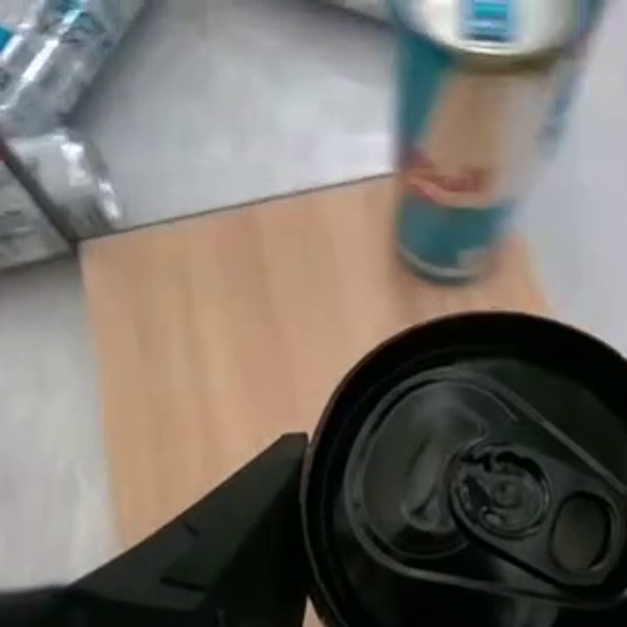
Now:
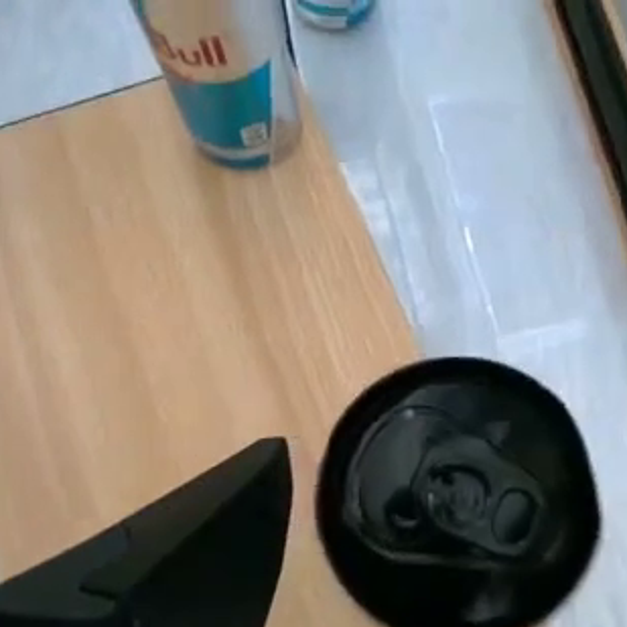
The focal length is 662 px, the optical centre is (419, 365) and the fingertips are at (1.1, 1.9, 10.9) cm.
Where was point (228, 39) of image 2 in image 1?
[491, 174]
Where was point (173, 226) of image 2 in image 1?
[360, 323]
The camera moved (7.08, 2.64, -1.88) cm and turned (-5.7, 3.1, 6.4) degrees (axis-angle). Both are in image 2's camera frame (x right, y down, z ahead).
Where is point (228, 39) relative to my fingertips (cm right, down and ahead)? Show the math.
Match in image 1: (491, 174)
Lens distortion: small
Corrected for the turn = (491, 174) rotated by (5.7, -3.1, -6.4) degrees = (431, 96)
Parallax in x = 431 - 228 = 203 px
Pixels from centre = 431 - 419 = 12 px
Depth = (focal length * move right - pixels from centre * move ahead) / parallax = (662 * 7.08 - 12 * (-1.88)) / 203 = (4686.96 - (-22.56)) / 203 = 4709.52 / 203 = 23.2 cm
Right of the camera = (x - centre x) * depth / focal length = (228 - 419) * 23.2 / 662 = -6.7 cm
Down from the camera = (y - centre y) * depth / focal length = (39 - 365) * 23.2 / 662 = -11.4 cm
Offset = (right, down, depth) - fingertips = (-6.7, -11.4, 23.2) - (1.1, 1.9, 10.9) = (-7.8, -13.3, 12.3) cm
If I closed now, would that point be between the fingertips? no
